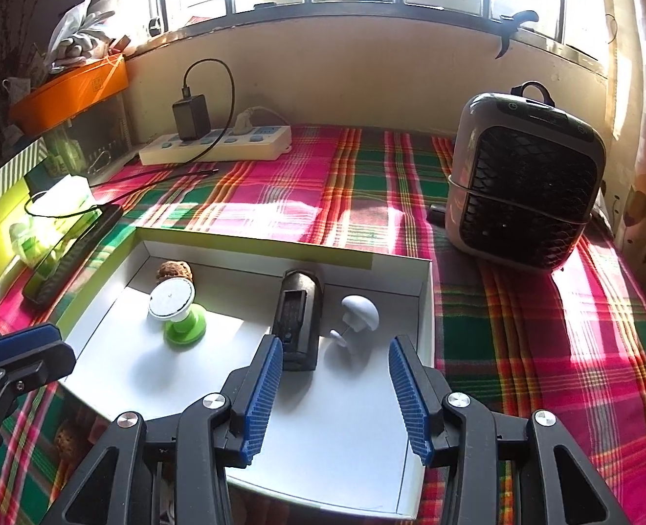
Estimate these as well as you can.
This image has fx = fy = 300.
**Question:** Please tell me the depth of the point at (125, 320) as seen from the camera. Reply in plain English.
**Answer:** The depth of the point at (125, 320) is 196 mm.

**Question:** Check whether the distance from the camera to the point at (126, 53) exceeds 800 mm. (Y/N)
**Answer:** N

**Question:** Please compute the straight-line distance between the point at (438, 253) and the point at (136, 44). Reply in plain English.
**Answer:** Taking depth into account, the point at (438, 253) and the point at (136, 44) are 640 mm apart.

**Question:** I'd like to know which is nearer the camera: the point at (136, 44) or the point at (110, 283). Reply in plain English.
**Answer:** Between the point at (136, 44) and the point at (110, 283), the one closer to the camera is the point at (110, 283).

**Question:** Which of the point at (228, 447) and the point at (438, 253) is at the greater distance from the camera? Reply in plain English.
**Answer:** Out of the point at (228, 447) and the point at (438, 253), the one further from the camera is the point at (438, 253).

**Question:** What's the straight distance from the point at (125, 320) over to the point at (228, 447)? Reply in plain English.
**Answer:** A straight line from the point at (125, 320) to the point at (228, 447) would be 185 mm long.

